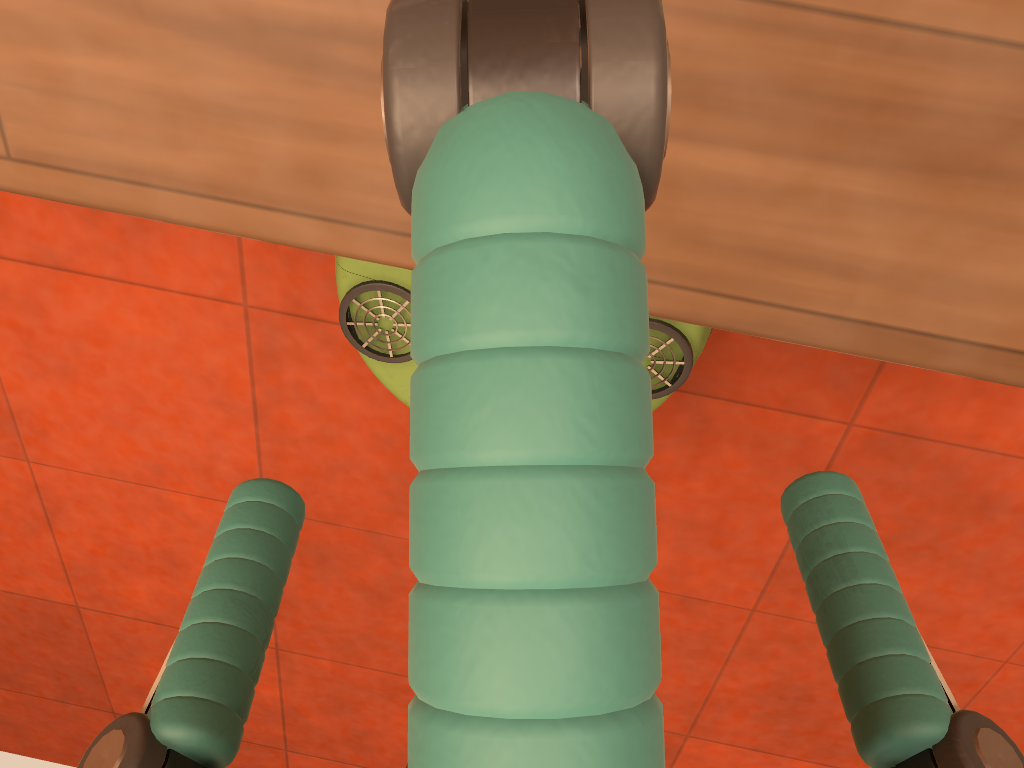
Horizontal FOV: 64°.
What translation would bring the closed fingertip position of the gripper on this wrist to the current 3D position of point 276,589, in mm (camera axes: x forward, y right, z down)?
(4, -43, 36)

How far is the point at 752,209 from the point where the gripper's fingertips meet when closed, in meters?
0.297

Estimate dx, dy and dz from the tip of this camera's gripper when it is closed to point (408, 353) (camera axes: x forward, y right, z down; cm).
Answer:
(106.2, -15.4, -4.2)

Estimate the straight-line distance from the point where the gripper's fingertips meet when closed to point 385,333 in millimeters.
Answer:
1070

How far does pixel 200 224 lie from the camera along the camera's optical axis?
448 millimetres

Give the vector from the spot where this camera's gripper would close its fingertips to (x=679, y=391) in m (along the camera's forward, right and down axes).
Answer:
(1.334, 0.293, 0.015)

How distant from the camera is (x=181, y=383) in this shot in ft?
5.379

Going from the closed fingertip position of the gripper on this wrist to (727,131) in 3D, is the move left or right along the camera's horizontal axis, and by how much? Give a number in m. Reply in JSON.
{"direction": "right", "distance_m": 0.094}

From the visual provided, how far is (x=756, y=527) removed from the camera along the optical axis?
1644 millimetres

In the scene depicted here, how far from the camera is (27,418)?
177.3 cm

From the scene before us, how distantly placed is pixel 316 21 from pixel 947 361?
354 mm

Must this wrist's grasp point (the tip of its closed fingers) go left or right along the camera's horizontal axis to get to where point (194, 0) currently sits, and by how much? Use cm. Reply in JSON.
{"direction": "left", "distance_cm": 14.8}

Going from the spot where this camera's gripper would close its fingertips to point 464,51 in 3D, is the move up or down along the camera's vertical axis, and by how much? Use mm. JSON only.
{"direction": "up", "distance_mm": 17}

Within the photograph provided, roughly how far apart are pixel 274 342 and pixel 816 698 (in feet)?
4.889

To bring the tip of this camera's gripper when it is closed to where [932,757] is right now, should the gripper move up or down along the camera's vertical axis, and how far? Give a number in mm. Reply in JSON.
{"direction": "down", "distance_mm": 52}

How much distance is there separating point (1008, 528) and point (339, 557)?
138.2 centimetres

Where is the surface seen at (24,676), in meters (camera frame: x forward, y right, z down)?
(2.494, -1.473, 0.884)

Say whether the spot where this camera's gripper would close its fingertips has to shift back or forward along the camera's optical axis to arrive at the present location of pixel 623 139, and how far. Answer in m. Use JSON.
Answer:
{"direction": "back", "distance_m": 0.087}

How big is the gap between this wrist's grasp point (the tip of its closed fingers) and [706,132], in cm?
28.1

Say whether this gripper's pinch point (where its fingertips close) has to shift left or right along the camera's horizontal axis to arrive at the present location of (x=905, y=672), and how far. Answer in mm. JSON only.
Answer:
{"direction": "right", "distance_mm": 51}
